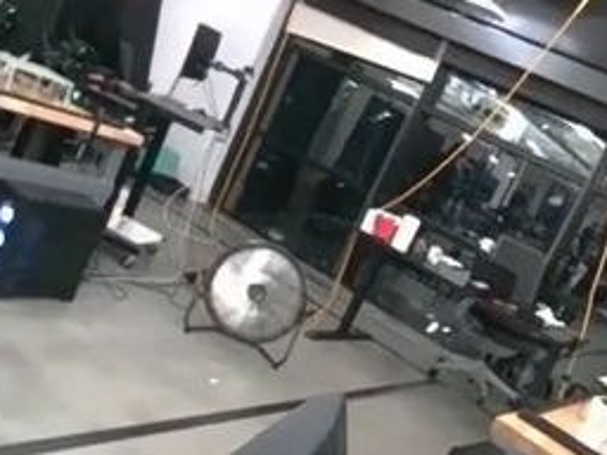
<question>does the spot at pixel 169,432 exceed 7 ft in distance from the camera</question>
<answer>Yes.</answer>
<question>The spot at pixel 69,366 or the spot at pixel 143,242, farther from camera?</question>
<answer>spot at pixel 143,242</answer>
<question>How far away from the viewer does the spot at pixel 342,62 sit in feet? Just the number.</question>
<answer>19.3</answer>
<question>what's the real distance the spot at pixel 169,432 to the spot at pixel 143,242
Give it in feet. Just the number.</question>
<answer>6.8</answer>
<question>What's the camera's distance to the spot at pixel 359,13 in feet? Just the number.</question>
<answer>19.1</answer>
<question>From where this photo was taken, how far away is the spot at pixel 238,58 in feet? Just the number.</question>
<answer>19.1</answer>
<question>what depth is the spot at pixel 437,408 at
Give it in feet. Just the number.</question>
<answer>15.6</answer>
